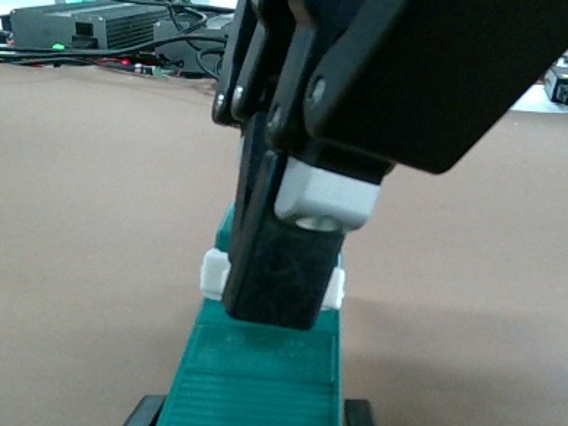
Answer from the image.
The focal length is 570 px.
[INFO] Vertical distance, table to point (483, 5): 0.124 metres.
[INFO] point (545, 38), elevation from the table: 0.119 metres.
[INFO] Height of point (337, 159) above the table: 0.091 metres.
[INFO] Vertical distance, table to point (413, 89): 0.108 metres.
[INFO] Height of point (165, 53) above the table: 0.022 metres.
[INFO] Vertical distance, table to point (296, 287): 0.053 metres.
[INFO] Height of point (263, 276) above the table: 0.057 metres.
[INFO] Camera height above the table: 0.128 metres.
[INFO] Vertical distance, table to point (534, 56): 0.116 metres.
